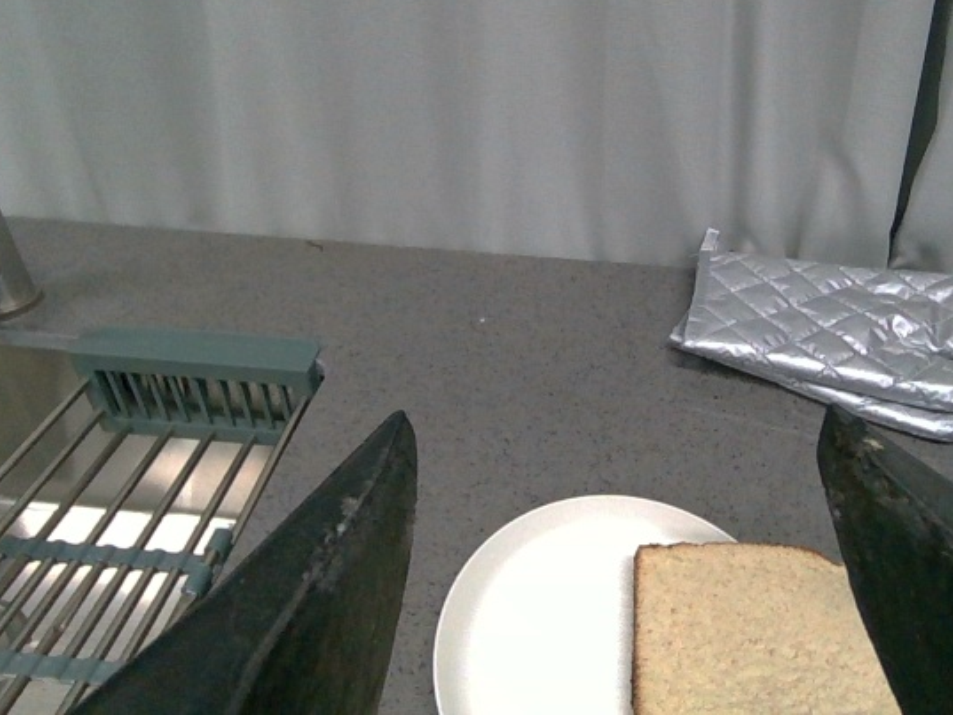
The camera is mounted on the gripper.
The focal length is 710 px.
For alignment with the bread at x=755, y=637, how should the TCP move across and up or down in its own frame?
93 mm to the right, 244 mm down
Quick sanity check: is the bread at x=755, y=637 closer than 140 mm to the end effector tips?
No
